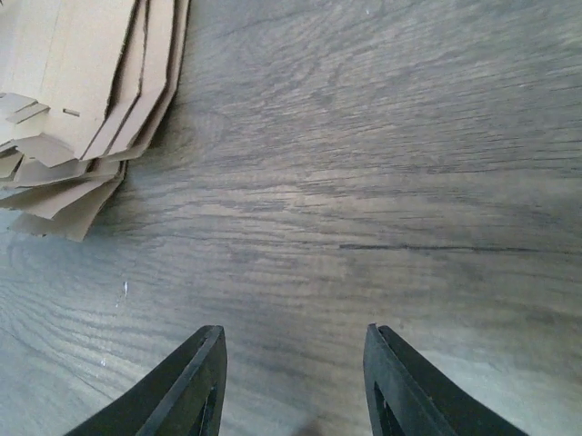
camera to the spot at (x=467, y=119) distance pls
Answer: 5.5 in or so.
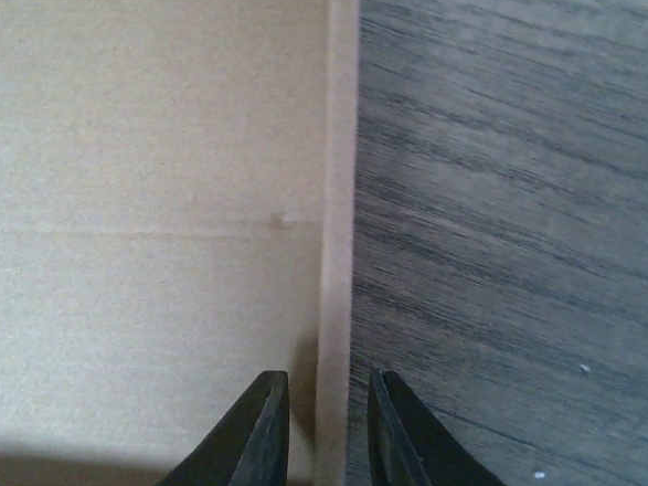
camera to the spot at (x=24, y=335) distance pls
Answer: 4.2 in or so.
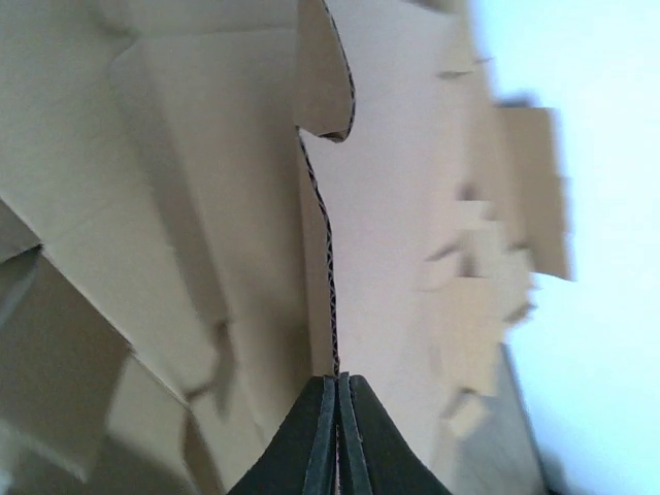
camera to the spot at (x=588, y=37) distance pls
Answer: 10.4 in or so.
